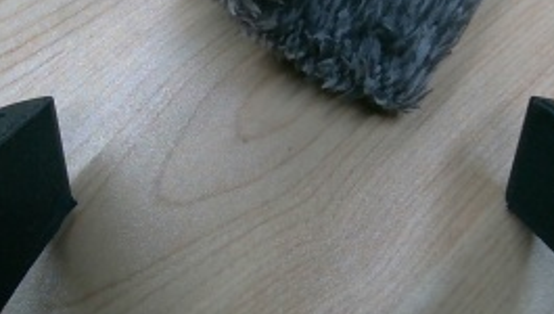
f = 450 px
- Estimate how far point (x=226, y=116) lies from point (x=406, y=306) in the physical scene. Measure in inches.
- It's about 2.1in.
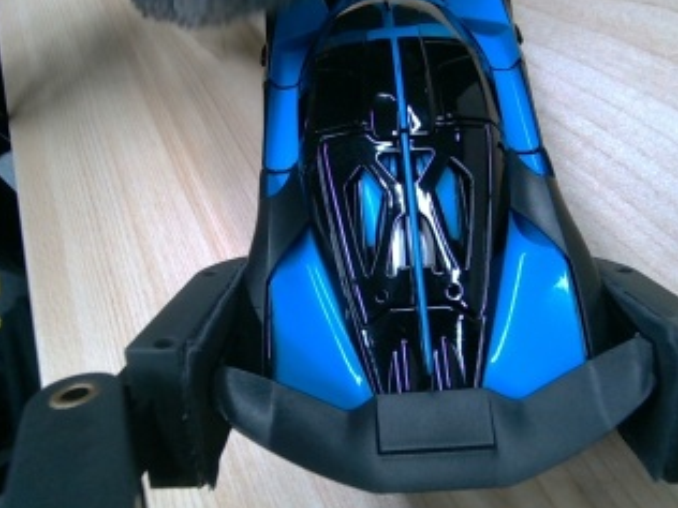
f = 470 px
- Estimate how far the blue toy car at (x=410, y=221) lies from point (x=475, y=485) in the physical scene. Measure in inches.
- It's about 1.7in.
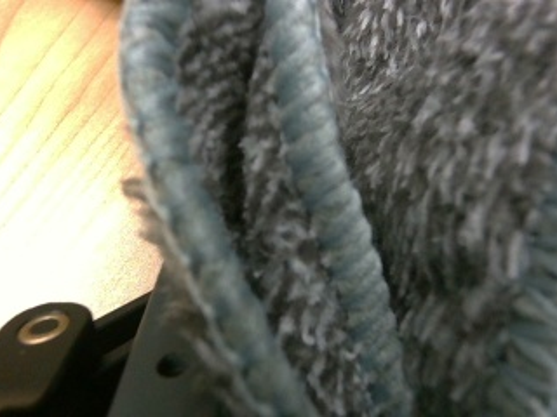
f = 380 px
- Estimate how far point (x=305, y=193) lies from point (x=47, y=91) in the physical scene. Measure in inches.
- It's about 4.2in.
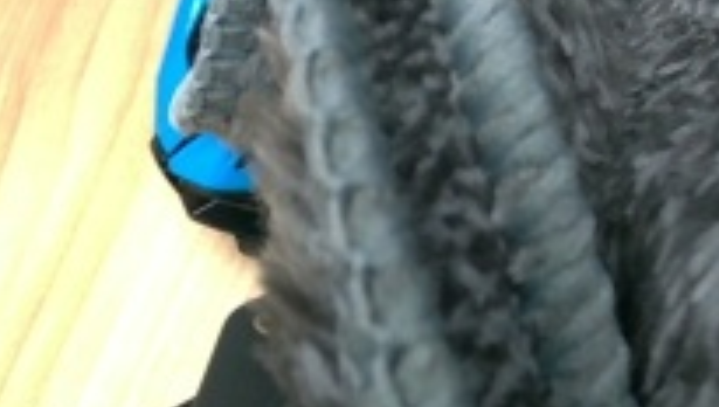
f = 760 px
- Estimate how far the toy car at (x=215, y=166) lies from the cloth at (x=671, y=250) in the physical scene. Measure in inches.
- It's about 3.6in.
